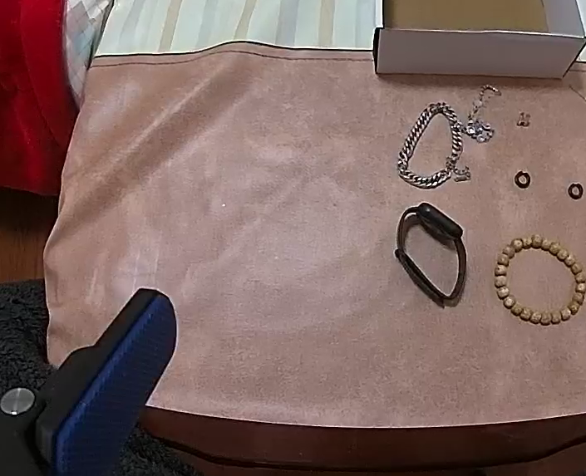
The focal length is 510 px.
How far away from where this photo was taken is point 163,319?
116 millimetres

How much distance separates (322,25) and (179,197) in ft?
0.687

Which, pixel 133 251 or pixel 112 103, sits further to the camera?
pixel 112 103

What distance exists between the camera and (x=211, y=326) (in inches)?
15.88

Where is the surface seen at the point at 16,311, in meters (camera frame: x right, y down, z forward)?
(-0.260, 0.079, 0.425)

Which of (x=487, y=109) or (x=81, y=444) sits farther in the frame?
(x=487, y=109)

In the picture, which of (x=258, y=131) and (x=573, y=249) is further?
(x=258, y=131)

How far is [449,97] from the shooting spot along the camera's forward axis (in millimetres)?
424

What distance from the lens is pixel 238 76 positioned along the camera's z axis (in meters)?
0.446

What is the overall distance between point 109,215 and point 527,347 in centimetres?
36.6

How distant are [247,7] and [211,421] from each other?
380mm

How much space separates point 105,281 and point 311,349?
182mm

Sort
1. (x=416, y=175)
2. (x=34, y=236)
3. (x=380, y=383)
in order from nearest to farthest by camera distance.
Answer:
(x=380, y=383)
(x=416, y=175)
(x=34, y=236)

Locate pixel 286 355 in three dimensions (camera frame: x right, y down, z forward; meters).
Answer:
(-0.007, 0.092, 0.392)

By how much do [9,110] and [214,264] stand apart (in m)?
0.351

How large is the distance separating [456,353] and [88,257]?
12.41 inches

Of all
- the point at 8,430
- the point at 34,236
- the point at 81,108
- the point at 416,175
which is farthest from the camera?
the point at 34,236

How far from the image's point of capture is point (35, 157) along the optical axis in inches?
23.94

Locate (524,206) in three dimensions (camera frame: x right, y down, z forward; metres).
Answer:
(0.192, -0.022, 0.394)

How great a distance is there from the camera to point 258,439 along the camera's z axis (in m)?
0.382

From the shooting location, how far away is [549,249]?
38.1 centimetres

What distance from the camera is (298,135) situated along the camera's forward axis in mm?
432

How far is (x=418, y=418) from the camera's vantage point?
369mm
